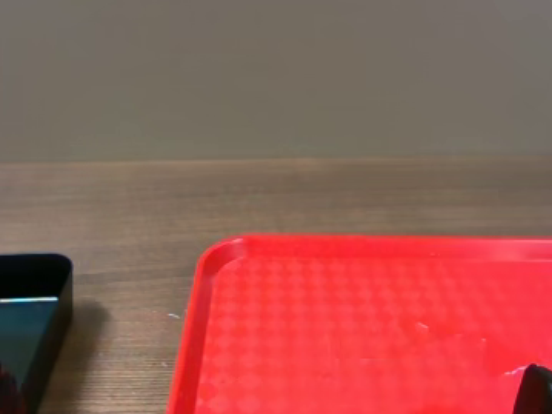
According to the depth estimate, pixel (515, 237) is 47.0 centimetres from the camera.
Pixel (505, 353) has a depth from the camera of 33.6 centimetres.
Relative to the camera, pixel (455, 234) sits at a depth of 47.4 centimetres.
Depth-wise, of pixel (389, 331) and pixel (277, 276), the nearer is pixel (389, 331).
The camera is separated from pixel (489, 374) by 32.0 centimetres.
